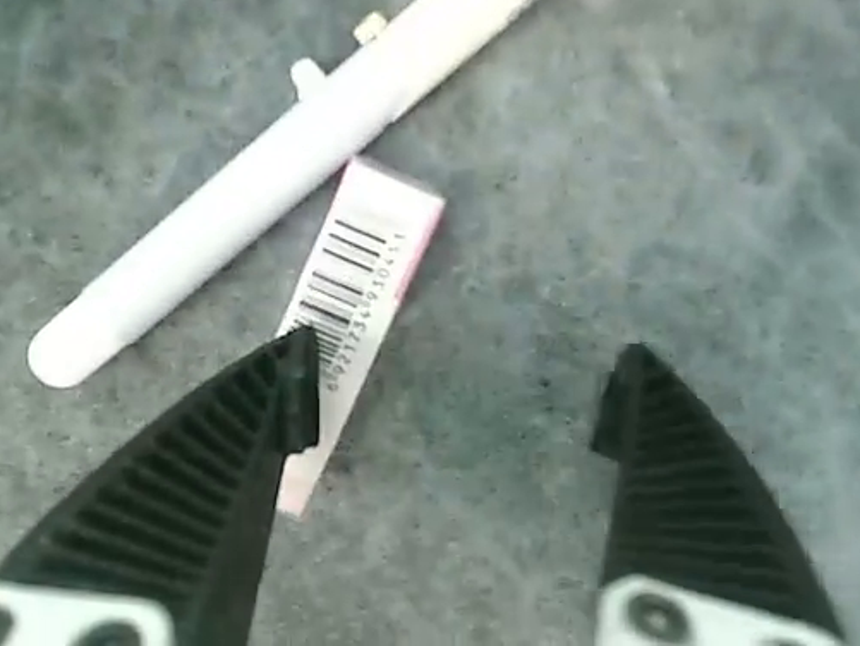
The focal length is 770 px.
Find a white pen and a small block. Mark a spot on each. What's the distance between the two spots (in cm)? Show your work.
White pen: at (385, 97), depth ~ 11.8 cm
Small block: at (352, 287), depth ~ 11.9 cm
Gap across the image ~ 3.0 cm
Depth gap = 11.9 - 11.8 = 0.1 cm
Total distance = sqrt(gap across the image**2 + depth gap**2) = sqrt(3.0**2 + 0.1**2) = 3.0 cm
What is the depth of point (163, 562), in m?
0.08
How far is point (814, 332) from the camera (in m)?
0.14
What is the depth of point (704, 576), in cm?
8.1
